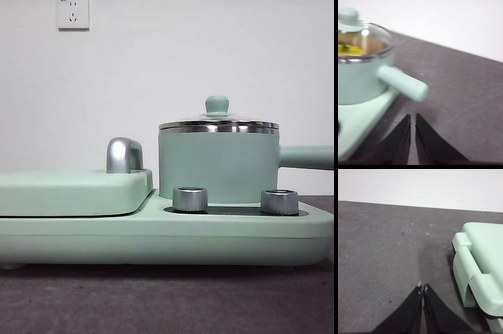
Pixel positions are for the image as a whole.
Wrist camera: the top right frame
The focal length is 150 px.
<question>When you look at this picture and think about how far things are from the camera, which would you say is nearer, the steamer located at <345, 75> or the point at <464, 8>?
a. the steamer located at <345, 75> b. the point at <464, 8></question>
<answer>a. the steamer located at <345, 75></answer>
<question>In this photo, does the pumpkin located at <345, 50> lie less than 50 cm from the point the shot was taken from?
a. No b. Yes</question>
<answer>b. Yes</answer>
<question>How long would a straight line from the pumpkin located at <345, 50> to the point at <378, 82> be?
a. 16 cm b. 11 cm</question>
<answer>b. 11 cm</answer>
